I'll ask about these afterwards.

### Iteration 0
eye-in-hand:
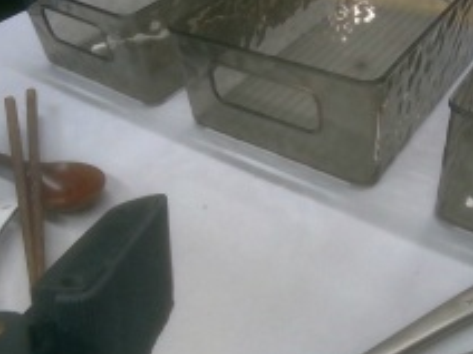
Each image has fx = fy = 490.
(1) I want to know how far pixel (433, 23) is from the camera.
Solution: approximately 0.284 m
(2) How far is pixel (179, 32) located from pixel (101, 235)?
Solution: approximately 0.256 m
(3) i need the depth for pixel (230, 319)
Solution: approximately 0.243 m

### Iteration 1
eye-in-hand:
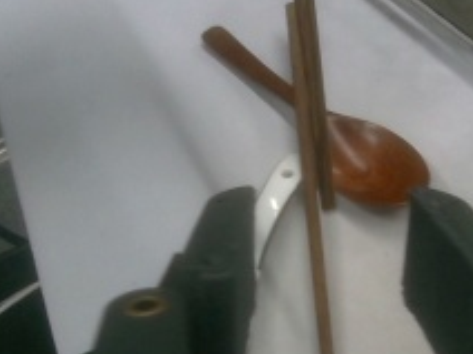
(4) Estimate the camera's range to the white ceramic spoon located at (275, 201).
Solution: approximately 0.219 m
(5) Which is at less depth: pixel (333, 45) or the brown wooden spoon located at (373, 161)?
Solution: the brown wooden spoon located at (373, 161)
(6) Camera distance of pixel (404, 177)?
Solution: approximately 0.202 m
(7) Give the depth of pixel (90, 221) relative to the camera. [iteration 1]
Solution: approximately 0.253 m

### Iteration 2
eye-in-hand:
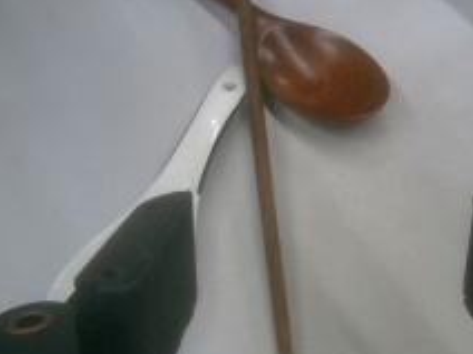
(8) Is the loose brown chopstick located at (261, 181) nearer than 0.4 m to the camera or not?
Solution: yes

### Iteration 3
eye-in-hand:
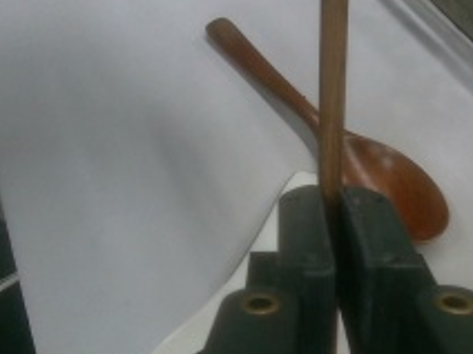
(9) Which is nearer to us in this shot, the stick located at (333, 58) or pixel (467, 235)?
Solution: the stick located at (333, 58)
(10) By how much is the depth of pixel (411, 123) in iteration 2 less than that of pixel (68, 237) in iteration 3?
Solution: 0.041 m
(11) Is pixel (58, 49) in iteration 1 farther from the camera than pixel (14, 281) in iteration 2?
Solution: yes
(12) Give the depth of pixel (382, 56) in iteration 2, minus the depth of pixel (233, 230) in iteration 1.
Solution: 0.126 m
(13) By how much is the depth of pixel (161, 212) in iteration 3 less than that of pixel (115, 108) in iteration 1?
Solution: 0.066 m
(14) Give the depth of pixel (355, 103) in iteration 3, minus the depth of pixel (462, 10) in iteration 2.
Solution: 0.034 m
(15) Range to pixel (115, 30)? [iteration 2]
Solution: approximately 0.243 m
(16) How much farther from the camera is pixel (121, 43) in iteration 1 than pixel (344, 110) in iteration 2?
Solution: 0.153 m
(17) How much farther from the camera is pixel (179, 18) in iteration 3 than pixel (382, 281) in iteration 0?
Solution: 0.059 m
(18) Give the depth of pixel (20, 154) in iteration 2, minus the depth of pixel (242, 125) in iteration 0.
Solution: -0.119 m
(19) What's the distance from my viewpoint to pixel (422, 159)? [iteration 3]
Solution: approximately 0.227 m
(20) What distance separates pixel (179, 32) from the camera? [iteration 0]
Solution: approximately 0.317 m
